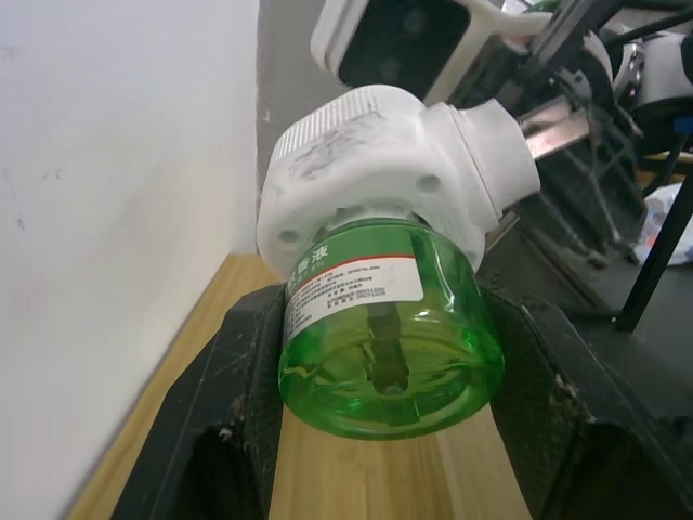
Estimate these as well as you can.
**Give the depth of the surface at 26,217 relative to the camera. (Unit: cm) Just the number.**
20.6

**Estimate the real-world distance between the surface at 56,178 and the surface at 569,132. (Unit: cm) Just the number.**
24.1

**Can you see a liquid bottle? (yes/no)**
yes

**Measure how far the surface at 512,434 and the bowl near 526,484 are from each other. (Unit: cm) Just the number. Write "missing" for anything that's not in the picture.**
missing

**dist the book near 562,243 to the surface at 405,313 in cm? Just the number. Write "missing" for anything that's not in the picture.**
missing

